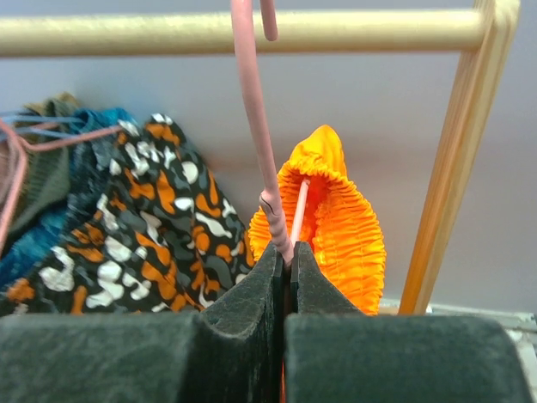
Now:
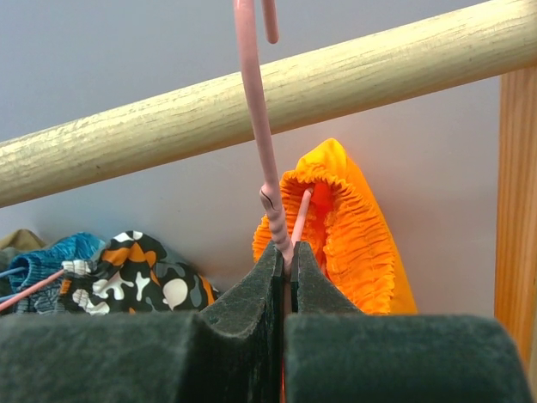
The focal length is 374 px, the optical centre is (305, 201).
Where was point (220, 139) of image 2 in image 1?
[300, 48]
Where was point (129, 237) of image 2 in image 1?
[157, 119]
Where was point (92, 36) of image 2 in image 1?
out of view
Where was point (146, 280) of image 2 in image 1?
[169, 153]
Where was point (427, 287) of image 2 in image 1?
[376, 213]
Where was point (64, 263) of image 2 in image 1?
[118, 120]
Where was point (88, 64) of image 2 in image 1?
out of view
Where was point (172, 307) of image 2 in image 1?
[181, 181]
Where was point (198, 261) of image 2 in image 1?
[208, 153]
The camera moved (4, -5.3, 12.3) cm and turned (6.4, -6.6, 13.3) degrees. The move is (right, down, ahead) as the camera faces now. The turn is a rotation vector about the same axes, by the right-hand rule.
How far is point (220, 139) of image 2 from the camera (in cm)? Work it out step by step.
Same point in image 1: (300, 48)
Lens distortion: small
With the camera's turn undone = (300, 48) rotated by (-6.4, 6.6, -13.3) degrees = (313, 95)
Disparity in x = 313 - 220 = 93 px
Pixels from centre = 313 - 305 = 8 px
Depth = (focal length * move right - pixels from centre * move ahead) / disparity = (374 * 4 - 8 * 12.3) / 93 = (1496 - 98.4) / 93 = 1397.6 / 93 = 15.0 cm
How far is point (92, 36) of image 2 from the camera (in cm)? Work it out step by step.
Same point in image 1: out of view, so can't triangulate
Depth ~ 30.1 cm
